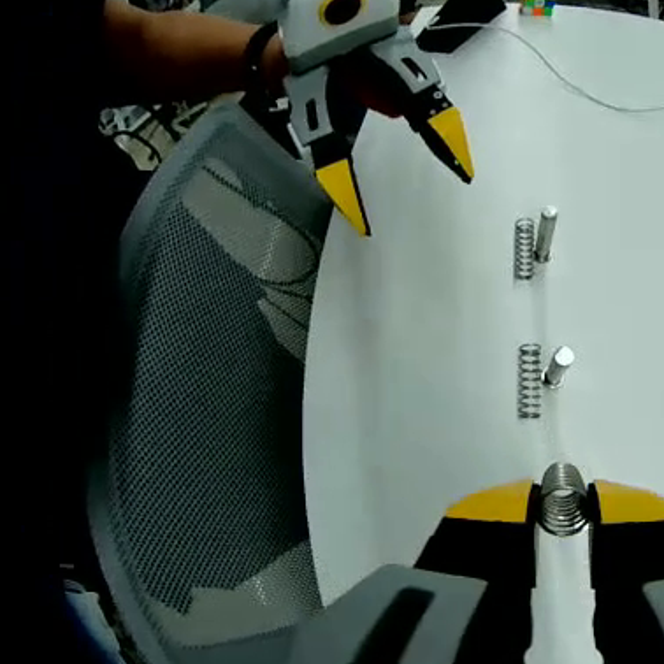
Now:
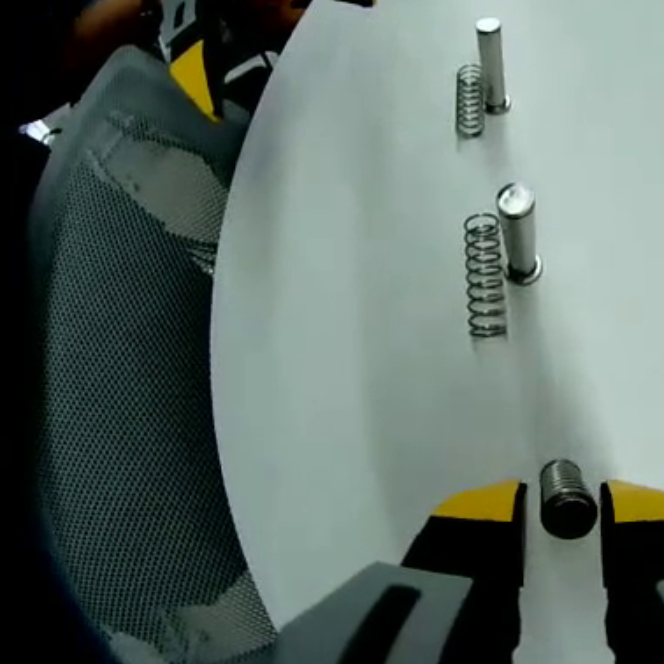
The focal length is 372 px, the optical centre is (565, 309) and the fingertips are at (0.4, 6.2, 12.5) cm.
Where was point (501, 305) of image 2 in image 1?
[539, 401]
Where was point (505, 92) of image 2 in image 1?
[549, 246]
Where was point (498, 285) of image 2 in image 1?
[537, 387]
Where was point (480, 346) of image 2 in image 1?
[522, 422]
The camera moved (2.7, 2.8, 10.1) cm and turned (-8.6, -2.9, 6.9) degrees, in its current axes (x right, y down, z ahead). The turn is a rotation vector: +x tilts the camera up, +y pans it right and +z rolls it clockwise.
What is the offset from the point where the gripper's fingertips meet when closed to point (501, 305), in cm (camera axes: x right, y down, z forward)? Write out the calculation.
In image 1: (539, 401)
Lens distortion: small
With the camera's turn undone = (539, 401) rotated by (8.6, 2.9, -6.9) degrees = (566, 345)
Shift in x = 566 − 501 = 65 px
Pixels from centre = 566 − 565 = 1 px
Depth = (focal length × move right − pixels from centre × move ahead) / shift = (372 × 2.7 − 1 × 10.1) / 65 = (1004.4 − 10.1) / 65 = 994.3 / 65 = 15.3 cm
Right of the camera = (x − centre x) × depth / focal length = (501 − 565) × 15.3 / 372 = -2.6 cm
Down from the camera = (y − centre y) × depth / focal length = (305 − 309) × 15.3 / 372 = -0.2 cm
From the fingertips = (right, down, depth) − fingertips = (-2.6, -0.2, 15.3) − (0.4, 6.2, 12.5) = (-3.0, -6.4, 2.8) cm
Would the fingertips close on that exact spot? no
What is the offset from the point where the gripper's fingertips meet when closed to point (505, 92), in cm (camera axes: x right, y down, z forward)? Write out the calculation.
In image 1: (549, 246)
Lens distortion: too large to triangulate
Estimated depth ≈ 17.4 cm
Right of the camera ≈ -3.3 cm
Down from the camera ≈ -11.7 cm
From the fingertips = (right, down, depth) − fingertips = (-3.3, -11.7, 17.4) − (0.4, 6.2, 12.5) = (-3.7, -17.9, 4.9) cm
Would the fingertips close on that exact spot? no
